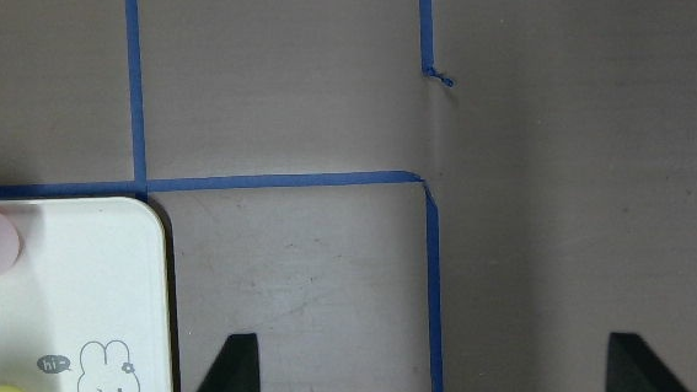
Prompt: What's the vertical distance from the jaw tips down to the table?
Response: 308 millimeters

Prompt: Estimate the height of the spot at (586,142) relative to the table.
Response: 0 millimeters

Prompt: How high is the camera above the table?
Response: 466 millimeters

